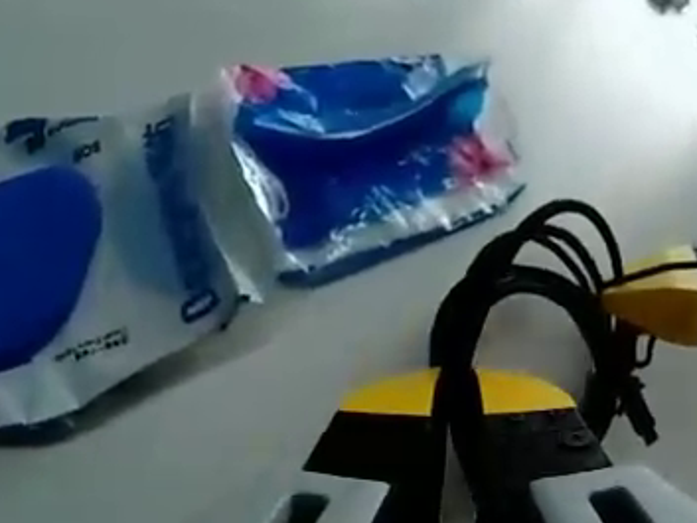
Looking at this photo, what's the depth of point (103, 125)?
A: 3.9 cm
B: 31.6 cm
C: 7.8 cm
D: 15.7 cm
D

Can you estimate how far point (654, 222) is from point (494, 212)?
A: 7.5 cm
B: 24.2 cm
C: 13.5 cm
C

I'd like to know the distance between point (103, 125) and point (178, 105).
A: 3.8 cm
B: 6.9 cm
A

Estimate, in the real 3D scene, the distance from point (378, 143) to point (233, 306).
A: 6.5 cm
B: 9.4 cm
B

Depth of point (654, 222) from the viewer?
A: 11.8 cm
B: 82.9 cm
C: 43.3 cm
D: 22.7 cm
D

What depth does the camera see point (233, 306) at?
A: 12.7 cm
B: 20.1 cm
A

Point (494, 212) or point (178, 105), farther from camera?
A: point (494, 212)
B: point (178, 105)
A

